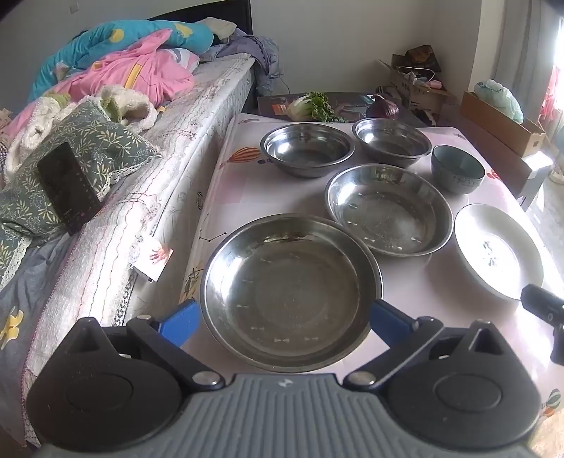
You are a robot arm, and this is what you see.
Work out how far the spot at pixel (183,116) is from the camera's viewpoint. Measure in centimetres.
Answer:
56.5
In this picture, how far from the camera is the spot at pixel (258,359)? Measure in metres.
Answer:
0.232
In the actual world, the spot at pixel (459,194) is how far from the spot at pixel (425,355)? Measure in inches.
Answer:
18.5
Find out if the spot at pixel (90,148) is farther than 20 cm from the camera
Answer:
Yes.
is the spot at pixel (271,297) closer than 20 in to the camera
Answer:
Yes.
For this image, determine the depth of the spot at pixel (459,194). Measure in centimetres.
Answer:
41.8
